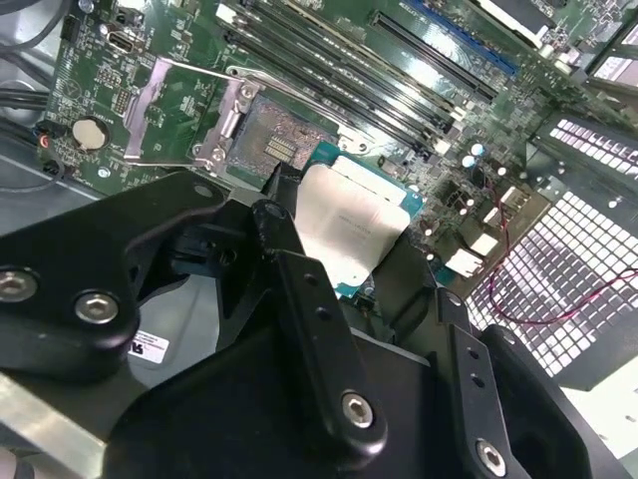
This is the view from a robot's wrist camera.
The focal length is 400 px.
1. I need to know: is the spot at (x=89, y=122) over 38 centimetres from the camera? Write 1 for yes and 0 for no.
0
2. How far is the spot at (x=247, y=194) from the spot at (x=89, y=122), in centimetres? Round it. Just the number.
18
3. Give me the depth of the spot at (x=591, y=185). [centimetres] Round it. Just the number.
23
4. Depth estimate for the spot at (x=488, y=210), please. [centimetres] Round it. Just the number.
28
5. Looking at this photo, what's the depth of the spot at (x=247, y=194), in centimetres? Round it. Just the number.
13
6. Depth comparison between the spot at (x=301, y=95) and the spot at (x=268, y=238): which is farther?
spot at (x=301, y=95)
7. Please report the distance between the lens and the spot at (x=360, y=233). [centimetres] Round it. Just the number.
15
8. what's the real distance the spot at (x=360, y=233) to the spot at (x=301, y=95)
[centimetres] Round it. Just the number.
13
